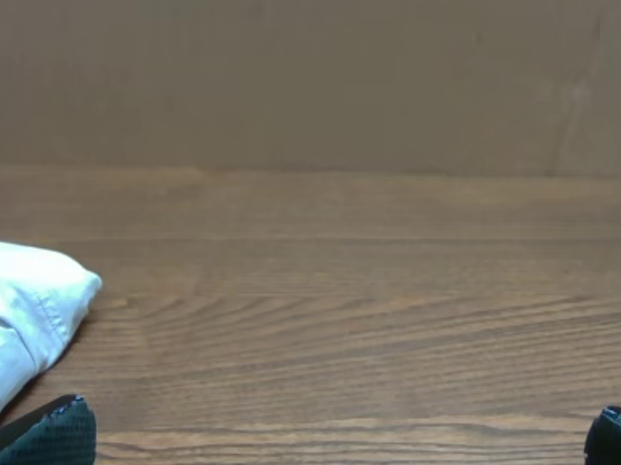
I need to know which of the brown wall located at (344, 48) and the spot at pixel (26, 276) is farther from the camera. the brown wall located at (344, 48)
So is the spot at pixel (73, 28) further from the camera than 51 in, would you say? nope
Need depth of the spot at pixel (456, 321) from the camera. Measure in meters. ~0.387 m
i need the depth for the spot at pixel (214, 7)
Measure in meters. ~0.523 m
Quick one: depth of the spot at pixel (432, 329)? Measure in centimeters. ~37.7 cm
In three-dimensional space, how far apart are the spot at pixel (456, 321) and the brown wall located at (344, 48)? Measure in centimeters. ~31.7 cm
